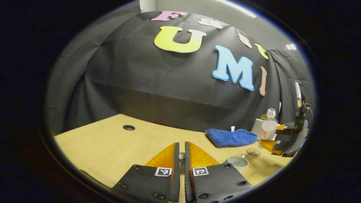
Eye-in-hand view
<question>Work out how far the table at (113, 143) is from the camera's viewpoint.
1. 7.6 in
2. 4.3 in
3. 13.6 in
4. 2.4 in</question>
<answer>1. 7.6 in</answer>
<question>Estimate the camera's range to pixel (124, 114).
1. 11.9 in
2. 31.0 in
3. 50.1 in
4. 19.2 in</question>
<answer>4. 19.2 in</answer>
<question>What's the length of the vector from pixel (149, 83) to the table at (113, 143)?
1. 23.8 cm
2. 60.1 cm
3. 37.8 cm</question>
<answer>3. 37.8 cm</answer>
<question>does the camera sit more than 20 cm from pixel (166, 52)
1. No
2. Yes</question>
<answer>2. Yes</answer>
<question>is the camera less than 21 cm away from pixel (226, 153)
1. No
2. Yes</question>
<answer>1. No</answer>
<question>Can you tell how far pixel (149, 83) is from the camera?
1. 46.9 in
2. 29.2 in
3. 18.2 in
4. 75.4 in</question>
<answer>3. 18.2 in</answer>
